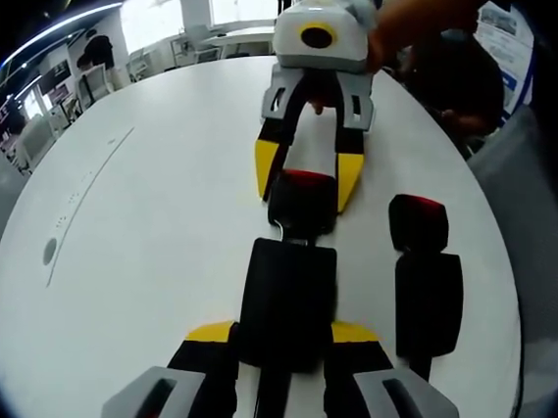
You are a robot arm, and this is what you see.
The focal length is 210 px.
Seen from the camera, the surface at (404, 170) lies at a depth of 20.5 cm.
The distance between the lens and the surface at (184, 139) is 24.4 cm.
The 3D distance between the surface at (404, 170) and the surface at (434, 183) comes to 4.4 cm.
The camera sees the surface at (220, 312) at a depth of 12.4 cm.
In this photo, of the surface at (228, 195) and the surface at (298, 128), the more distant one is the surface at (298, 128).
